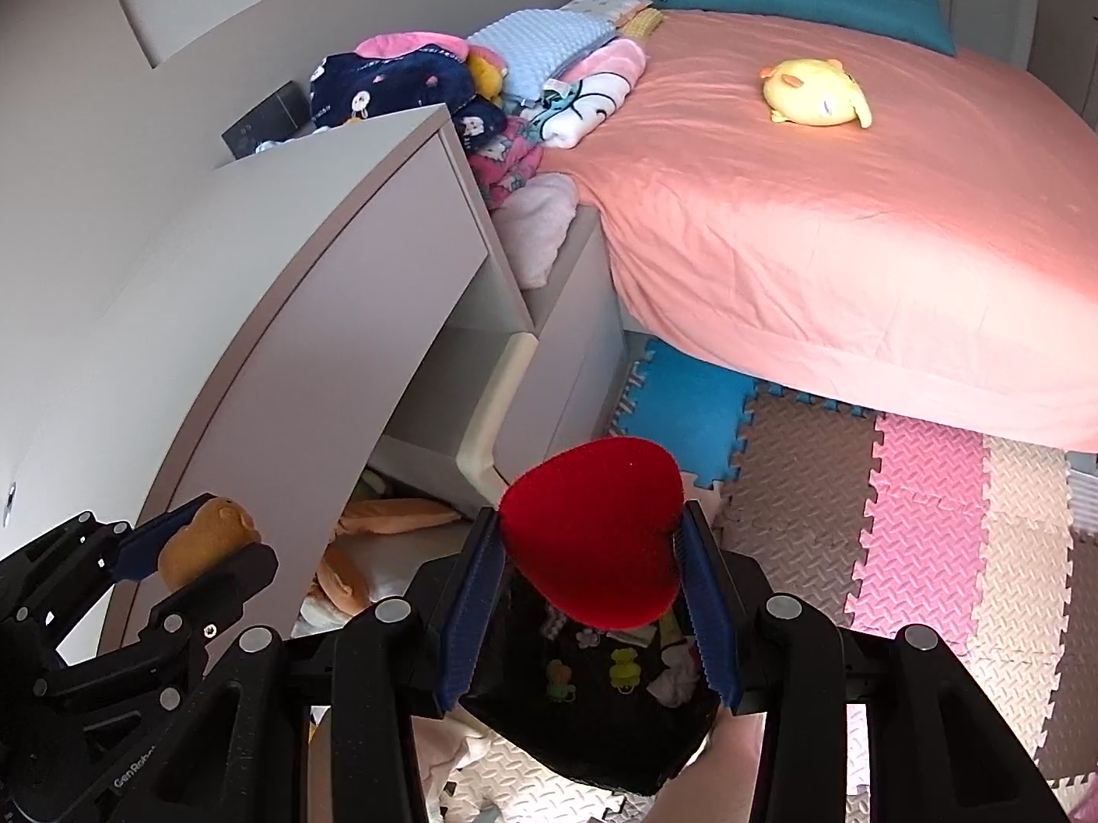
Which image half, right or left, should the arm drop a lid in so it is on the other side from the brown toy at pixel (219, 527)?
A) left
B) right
B
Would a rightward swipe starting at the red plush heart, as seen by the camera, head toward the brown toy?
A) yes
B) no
B
